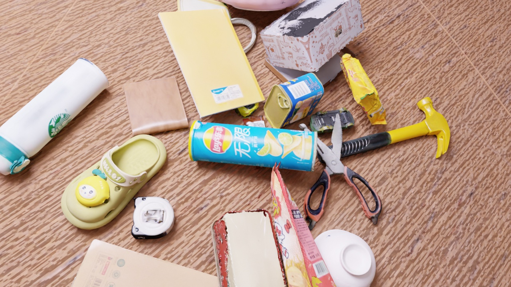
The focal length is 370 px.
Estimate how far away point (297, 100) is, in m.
0.661
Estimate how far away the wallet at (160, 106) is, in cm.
68.1
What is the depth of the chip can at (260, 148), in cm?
62.5
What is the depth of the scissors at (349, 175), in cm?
66.2
